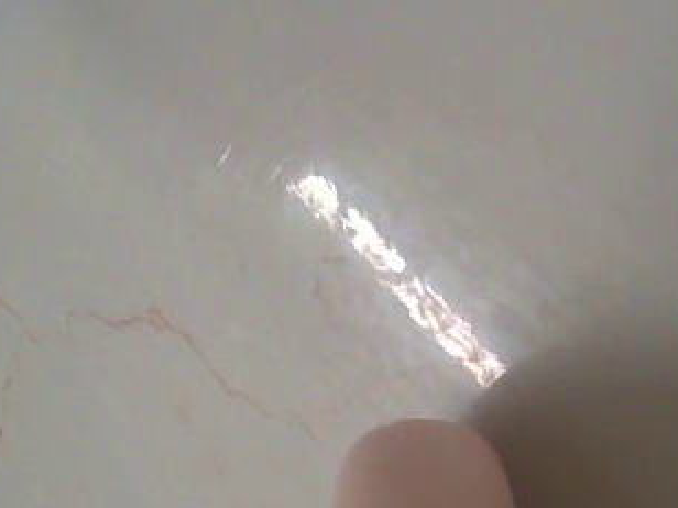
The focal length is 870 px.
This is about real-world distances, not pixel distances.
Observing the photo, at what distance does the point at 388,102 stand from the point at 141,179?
0.056 m

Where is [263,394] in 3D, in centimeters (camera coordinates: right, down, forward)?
(-1.2, 2.3, 14.3)

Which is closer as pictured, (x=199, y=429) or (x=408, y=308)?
(x=408, y=308)

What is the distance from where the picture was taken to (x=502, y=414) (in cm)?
11.1

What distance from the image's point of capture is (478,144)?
0.108 m

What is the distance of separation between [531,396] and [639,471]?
0.016 metres

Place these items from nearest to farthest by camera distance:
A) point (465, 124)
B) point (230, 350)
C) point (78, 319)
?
point (465, 124)
point (230, 350)
point (78, 319)

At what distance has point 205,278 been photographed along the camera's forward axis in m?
0.148

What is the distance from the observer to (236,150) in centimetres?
13.8

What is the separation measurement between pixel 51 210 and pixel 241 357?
0.187 feet

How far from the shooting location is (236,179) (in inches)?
5.46

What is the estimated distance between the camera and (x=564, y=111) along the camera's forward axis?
0.326 ft

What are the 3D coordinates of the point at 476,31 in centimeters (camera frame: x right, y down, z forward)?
(1.7, -2.7, 10.6)

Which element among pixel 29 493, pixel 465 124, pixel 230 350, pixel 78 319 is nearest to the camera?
pixel 465 124

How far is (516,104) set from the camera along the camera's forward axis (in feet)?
0.340

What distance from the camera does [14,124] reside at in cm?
18.0

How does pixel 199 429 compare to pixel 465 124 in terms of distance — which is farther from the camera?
pixel 199 429

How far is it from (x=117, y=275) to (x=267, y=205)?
0.044 m

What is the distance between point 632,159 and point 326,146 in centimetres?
4.6

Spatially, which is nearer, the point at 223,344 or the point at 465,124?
the point at 465,124

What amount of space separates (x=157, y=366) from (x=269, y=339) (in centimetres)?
3.2

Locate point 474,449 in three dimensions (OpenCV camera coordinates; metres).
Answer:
(0.015, 0.021, 0.091)

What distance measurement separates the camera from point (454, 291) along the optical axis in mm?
113
